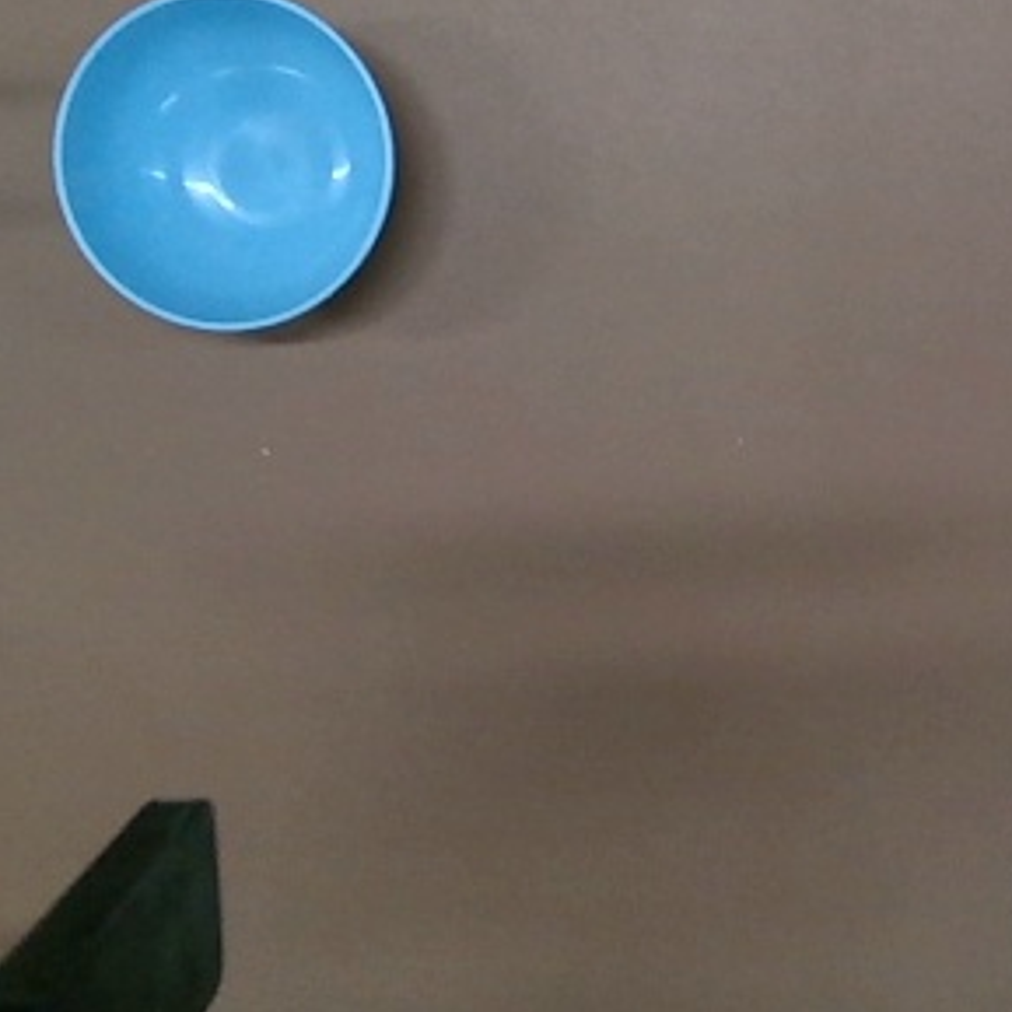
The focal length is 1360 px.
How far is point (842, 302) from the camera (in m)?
0.578
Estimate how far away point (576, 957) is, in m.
0.598
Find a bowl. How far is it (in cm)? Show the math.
Position in the image: (225, 138)
Endpoints: (57, 159), (393, 159)
Span in the image = 393 - 57 = 336 px
Physical span ≈ 13.0 cm
Depth = focal length · physical span / span in the image = 1360 · 13.0 / 336 = 52.6 cm
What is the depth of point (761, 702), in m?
0.589
